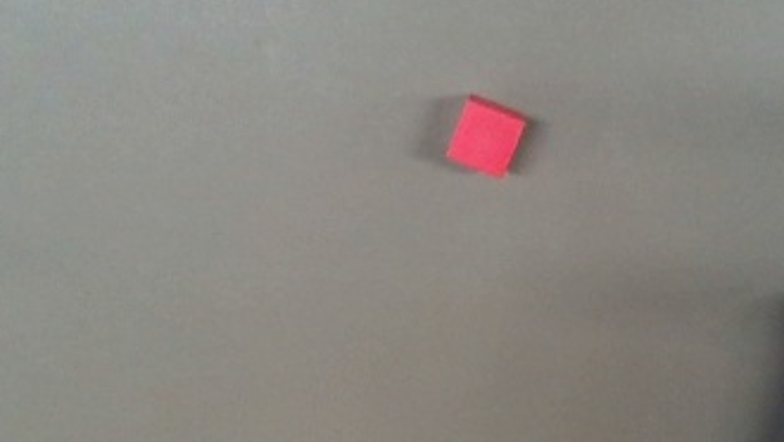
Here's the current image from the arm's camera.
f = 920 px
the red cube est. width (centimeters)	3.5
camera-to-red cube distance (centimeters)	52.0
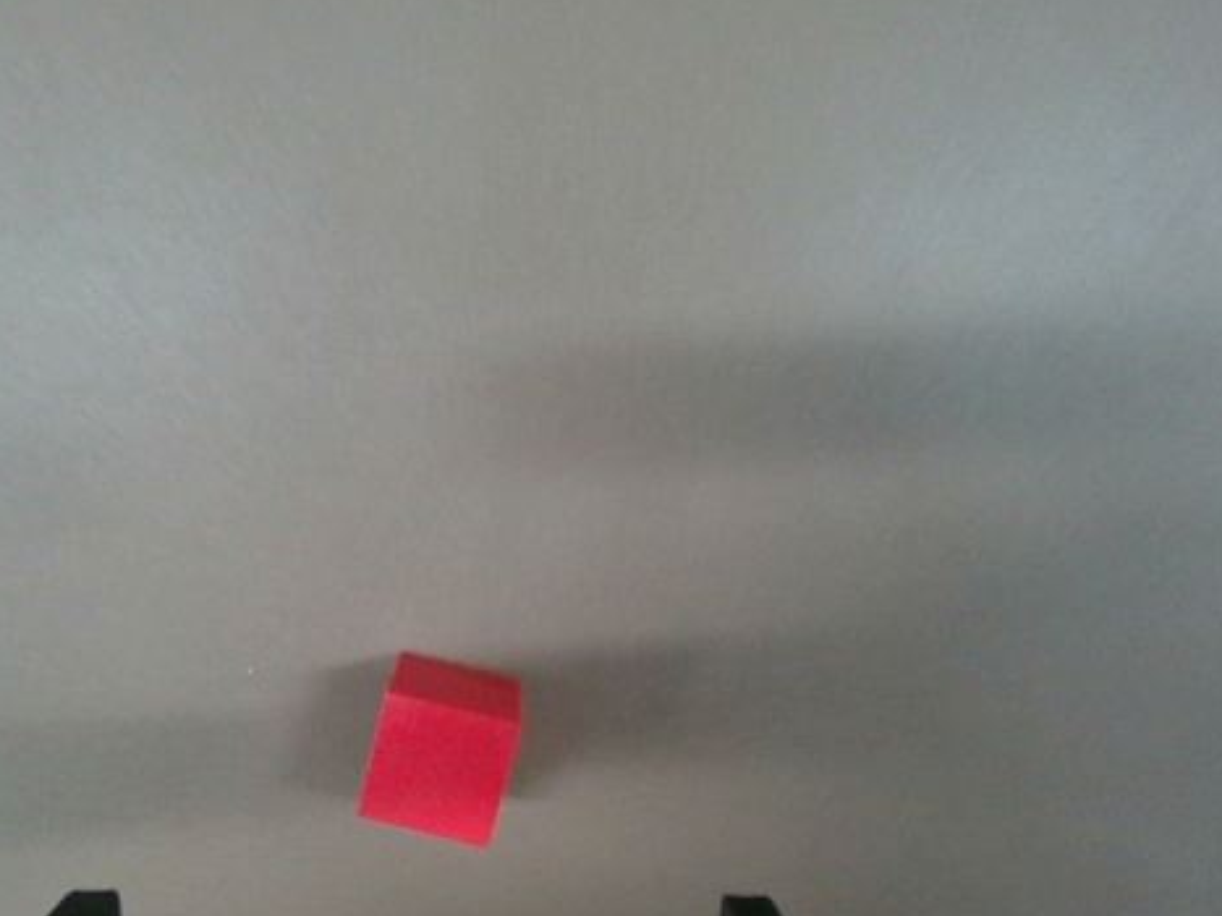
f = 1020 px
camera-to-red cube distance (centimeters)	25.4
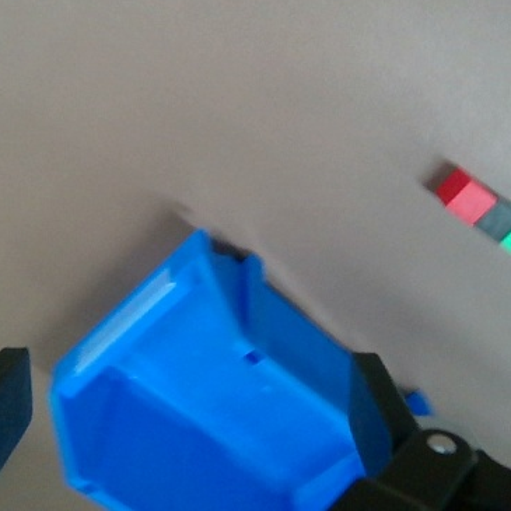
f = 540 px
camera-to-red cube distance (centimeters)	50.0
